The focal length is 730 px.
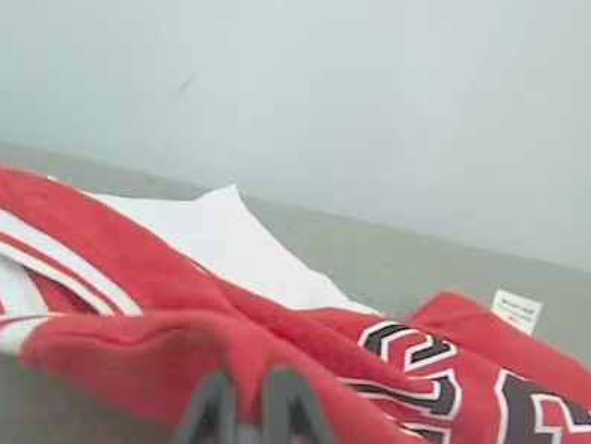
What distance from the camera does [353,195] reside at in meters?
0.666

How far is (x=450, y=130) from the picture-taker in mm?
665

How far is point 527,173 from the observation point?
2.384 feet

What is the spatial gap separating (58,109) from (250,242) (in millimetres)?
215

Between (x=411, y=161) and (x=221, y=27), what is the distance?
217 mm

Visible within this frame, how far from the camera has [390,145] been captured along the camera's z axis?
0.650 m

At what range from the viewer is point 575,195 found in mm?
769

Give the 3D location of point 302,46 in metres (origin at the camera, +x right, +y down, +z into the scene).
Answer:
(0.004, -0.126, 0.572)

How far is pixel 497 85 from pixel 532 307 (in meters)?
0.218

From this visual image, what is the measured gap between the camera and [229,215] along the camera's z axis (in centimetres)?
41.3

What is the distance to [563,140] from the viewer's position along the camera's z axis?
28.44 inches

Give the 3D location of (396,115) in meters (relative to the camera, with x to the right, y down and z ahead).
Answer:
(0.083, -0.085, 0.638)

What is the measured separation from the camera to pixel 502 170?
0.716m

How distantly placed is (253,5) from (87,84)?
12.8 cm

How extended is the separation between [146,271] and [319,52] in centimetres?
34.5

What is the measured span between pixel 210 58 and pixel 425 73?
0.595 ft

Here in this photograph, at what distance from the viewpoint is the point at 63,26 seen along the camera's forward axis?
49.8cm

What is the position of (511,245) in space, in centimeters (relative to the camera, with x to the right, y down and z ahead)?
(22.2, 2.6, 77.5)
